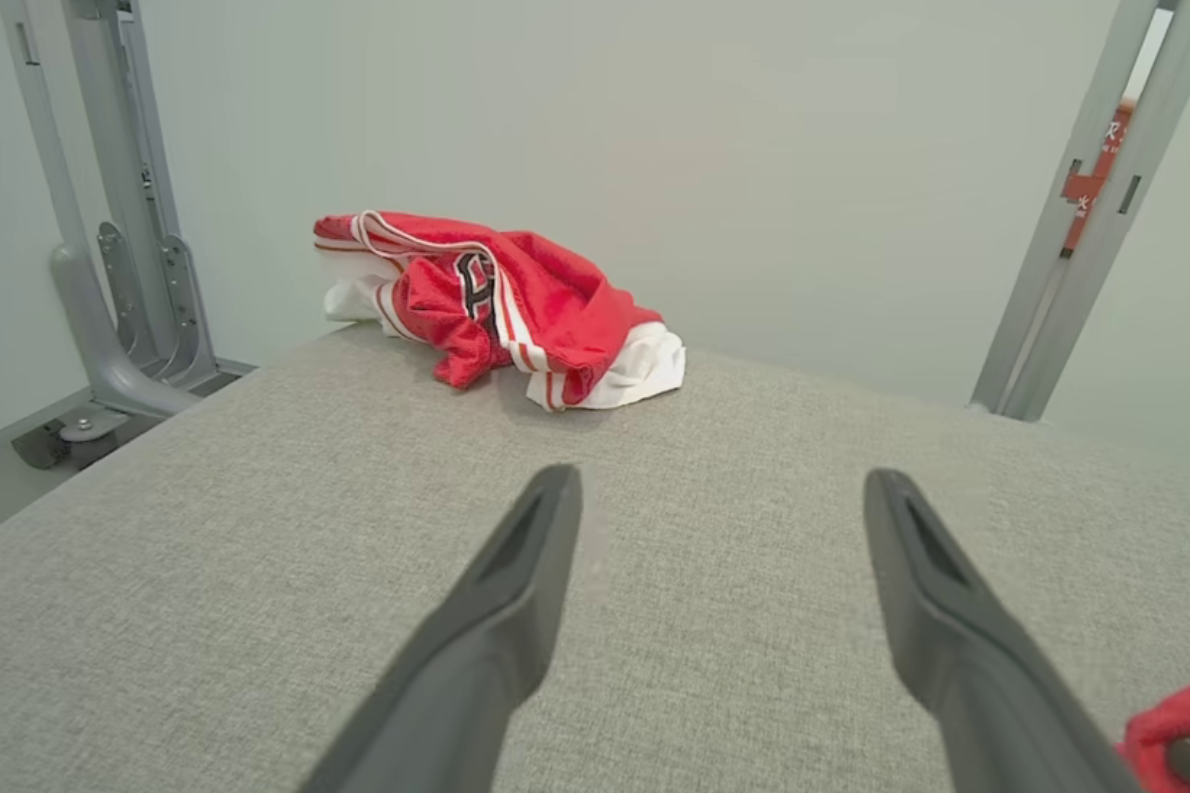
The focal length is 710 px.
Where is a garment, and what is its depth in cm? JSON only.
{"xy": [484, 292], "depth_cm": 39.7}
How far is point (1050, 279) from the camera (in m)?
0.698
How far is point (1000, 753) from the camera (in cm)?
6.5
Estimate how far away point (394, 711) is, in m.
0.067
